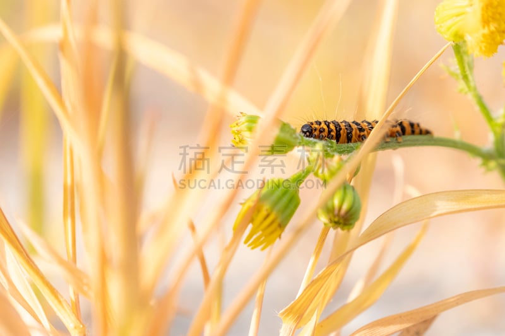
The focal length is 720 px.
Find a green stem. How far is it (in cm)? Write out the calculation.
Pixel: (471, 85)
Endpoints: (455, 43), (497, 138)
Apparent size = sqrt((497 - 455)^2 + (138 - 43)^2) = 104 px
True size: about 1.8 cm
Depth = focal length * true size / apparent size = 720 * 1.8 / 104 = 12.5 cm
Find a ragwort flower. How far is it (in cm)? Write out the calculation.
Pixel: (271, 210)
Endpoints: (247, 245), (302, 171)
Apparent size = sqrt((302 - 247)^2 + (245 - 171)^2) = 92 px
True size: about 1.3 cm
Depth = focal length * true size / apparent size = 720 * 1.3 / 92 = 10.2 cm
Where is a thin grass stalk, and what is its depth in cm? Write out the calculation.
Pixel: (69, 216)
Endpoints: (65, 138), (79, 318)
Apparent size = sqrt((79 - 65)^2 + (318 - 138)^2) = 181 px
True size: about 3.0 cm
Depth = focal length * true size / apparent size = 720 * 3.0 / 181 = 11.9 cm
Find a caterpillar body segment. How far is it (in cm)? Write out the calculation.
Pixel: (358, 130)
Endpoints: (300, 130), (429, 130)
Apparent size = 429 - 300 = 129 px
True size: about 2.1 cm
Depth = focal length * true size / apparent size = 720 * 2.1 / 129 = 11.7 cm
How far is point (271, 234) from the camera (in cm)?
10.5
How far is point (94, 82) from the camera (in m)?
0.077
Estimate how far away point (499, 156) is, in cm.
13.1
